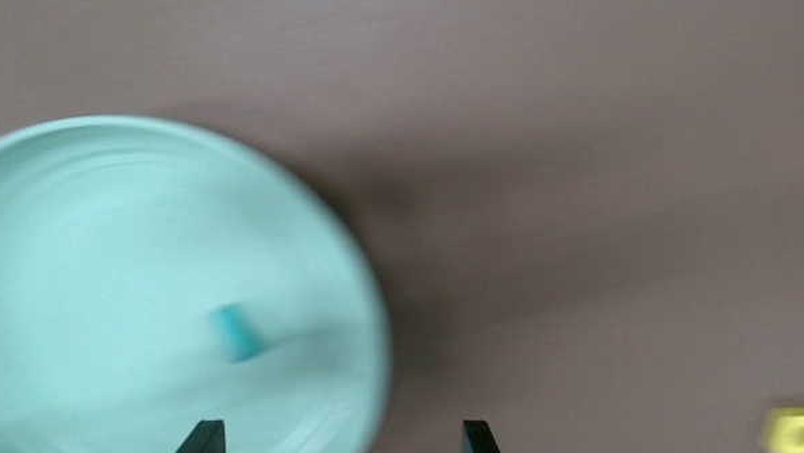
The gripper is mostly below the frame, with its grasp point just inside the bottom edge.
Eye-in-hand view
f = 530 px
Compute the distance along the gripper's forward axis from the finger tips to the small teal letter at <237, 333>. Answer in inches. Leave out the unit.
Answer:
2.6
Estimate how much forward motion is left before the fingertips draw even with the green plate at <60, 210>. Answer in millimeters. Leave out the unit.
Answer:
56
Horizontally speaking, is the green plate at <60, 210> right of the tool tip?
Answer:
No.
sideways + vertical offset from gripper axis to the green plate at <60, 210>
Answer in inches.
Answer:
left by 4.7, up by 2.8
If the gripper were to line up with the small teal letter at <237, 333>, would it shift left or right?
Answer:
left
